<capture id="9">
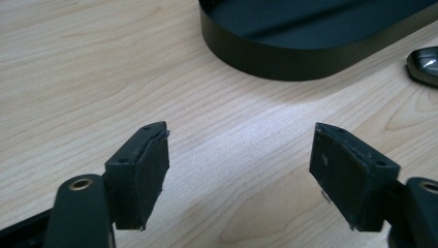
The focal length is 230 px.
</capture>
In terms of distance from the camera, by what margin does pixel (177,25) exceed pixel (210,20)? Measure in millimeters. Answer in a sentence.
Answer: That's about 48 mm.
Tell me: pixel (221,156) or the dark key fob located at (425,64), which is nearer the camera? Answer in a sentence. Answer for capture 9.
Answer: Pixel (221,156) is nearer.
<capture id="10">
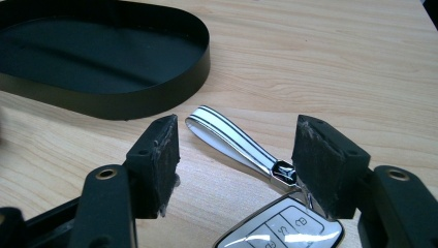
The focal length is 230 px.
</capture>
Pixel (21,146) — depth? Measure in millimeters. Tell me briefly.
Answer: 174 mm or so.
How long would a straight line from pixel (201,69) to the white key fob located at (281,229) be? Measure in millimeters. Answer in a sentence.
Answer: They're about 145 mm apart.
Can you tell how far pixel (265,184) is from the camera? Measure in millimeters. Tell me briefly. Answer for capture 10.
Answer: 151 mm.
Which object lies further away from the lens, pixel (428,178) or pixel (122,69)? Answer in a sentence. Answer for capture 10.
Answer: I think pixel (122,69).
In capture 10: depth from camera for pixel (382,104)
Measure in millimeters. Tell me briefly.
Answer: Estimated at 201 mm.
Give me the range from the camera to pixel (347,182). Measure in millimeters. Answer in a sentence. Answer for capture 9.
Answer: That's 76 mm.
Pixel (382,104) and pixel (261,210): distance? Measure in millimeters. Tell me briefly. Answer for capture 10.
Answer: Estimated: 158 mm.
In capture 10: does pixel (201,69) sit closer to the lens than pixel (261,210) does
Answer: No
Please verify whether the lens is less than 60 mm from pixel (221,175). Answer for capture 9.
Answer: No
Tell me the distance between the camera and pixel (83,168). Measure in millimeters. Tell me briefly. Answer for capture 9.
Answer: Maybe 137 mm.
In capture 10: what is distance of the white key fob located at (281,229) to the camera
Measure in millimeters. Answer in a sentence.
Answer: It's about 118 mm away.
